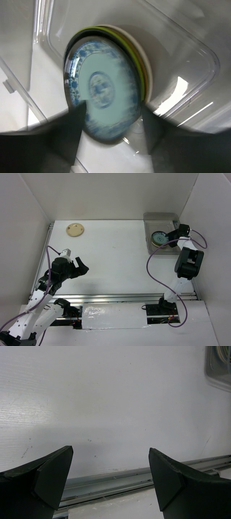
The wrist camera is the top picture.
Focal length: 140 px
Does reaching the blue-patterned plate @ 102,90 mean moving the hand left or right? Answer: left
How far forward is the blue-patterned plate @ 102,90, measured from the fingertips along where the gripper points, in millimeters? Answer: 40
